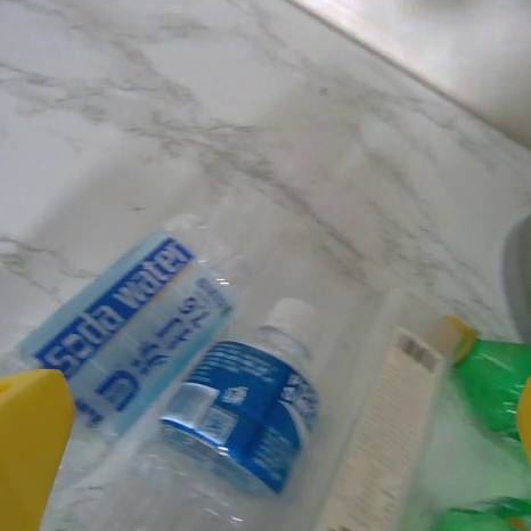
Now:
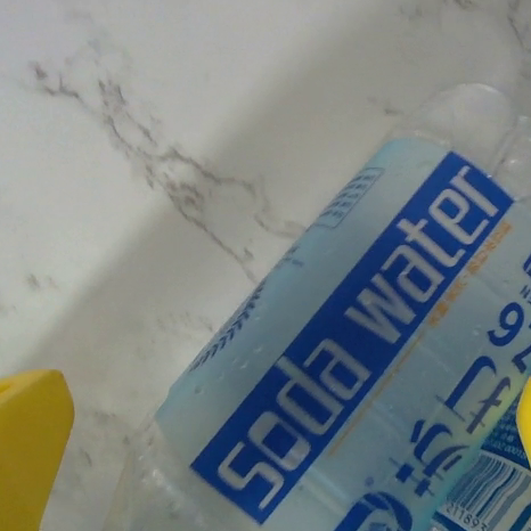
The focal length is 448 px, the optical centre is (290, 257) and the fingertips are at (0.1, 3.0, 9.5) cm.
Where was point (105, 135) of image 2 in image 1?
out of view
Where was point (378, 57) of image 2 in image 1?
[128, 182]
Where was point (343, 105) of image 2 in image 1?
[109, 206]
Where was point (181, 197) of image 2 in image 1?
[9, 261]
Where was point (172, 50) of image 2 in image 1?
[0, 184]
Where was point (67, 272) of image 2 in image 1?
out of view
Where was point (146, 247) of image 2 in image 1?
out of view
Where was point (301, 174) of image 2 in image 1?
[86, 245]
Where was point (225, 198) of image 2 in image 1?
[38, 260]
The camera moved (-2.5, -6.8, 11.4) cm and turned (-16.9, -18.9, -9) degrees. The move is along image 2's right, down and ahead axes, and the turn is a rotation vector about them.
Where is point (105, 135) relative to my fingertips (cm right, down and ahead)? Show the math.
Same point in image 1: out of view, so can't triangulate
Depth by eye ≈ 13.3 cm
Right of the camera = (x - centre x) * depth / focal length = (105 - 290) * 13.3 / 448 = -5.5 cm
Down from the camera = (y - centre y) * depth / focal length = (135 - 257) * 13.3 / 448 = -3.6 cm
Offset = (right, down, depth) - fingertips = (-5.5, -3.6, 13.3) - (0.1, 3.0, 9.5) = (-5.6, -6.6, 3.8) cm
Between the fingers? no
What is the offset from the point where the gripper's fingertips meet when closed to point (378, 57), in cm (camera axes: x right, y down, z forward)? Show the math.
Same point in image 1: (128, 182)
Lens distortion: small
Without the rotation = (128, 182) rotated by (16.9, 18.9, 9) degrees = (299, 28)
Parallax in x = 299 - 378 = -79 px
Pixels from centre = 299 - 290 = 9 px
Depth = (focal length * move right - pixels from centre * move ahead) / parallax = (448 * (-2.5) - 9 * 11.4) / (-79) = (-1120 - 102.6) / (-79) = -1222.6 / (-79) = 15.5 cm
Right of the camera = (x - centre x) * depth / focal length = (378 - 290) * 15.5 / 448 = 3.0 cm
Down from the camera = (y - centre y) * depth / focal length = (57 - 257) * 15.5 / 448 = -6.9 cm
Offset = (right, down, depth) - fingertips = (3.0, -6.9, 15.5) - (0.1, 3.0, 9.5) = (2.9, -9.9, 6.0) cm
Between the fingers? no
